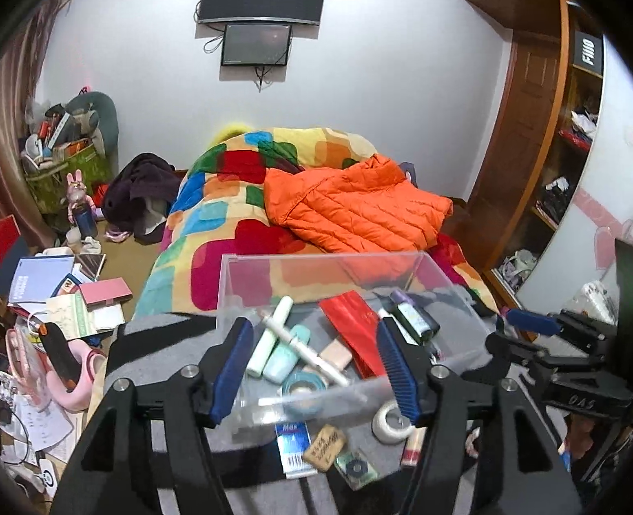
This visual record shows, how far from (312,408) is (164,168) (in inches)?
38.97

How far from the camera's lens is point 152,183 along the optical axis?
2.333 feet

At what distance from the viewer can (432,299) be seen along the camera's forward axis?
298 mm

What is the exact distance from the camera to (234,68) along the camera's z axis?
1.162 metres

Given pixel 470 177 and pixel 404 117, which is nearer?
pixel 404 117

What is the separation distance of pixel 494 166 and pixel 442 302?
7.439 ft

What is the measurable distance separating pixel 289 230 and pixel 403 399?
528 millimetres

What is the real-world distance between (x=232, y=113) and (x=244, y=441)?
168.7 cm

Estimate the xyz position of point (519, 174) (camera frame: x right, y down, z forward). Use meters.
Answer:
(1.681, -0.690, 1.488)

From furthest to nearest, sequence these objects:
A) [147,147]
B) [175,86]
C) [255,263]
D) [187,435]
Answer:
1. [147,147]
2. [175,86]
3. [255,263]
4. [187,435]

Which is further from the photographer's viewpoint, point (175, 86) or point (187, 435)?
point (175, 86)

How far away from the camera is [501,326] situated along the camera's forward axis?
306mm

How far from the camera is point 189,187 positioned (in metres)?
0.681

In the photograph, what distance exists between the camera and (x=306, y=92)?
1.384 m

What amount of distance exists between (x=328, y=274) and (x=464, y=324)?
172 mm

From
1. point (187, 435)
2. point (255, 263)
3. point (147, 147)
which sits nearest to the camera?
point (187, 435)

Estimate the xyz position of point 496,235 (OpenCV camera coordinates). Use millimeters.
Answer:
(1608, -203, 1819)

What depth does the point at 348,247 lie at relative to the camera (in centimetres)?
50.6

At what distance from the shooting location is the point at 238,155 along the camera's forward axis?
2.403 ft

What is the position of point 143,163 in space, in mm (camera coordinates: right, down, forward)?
(-672, -368, 755)

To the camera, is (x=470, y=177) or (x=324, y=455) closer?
(x=324, y=455)

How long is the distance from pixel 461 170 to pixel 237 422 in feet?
8.399

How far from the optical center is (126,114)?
1090mm
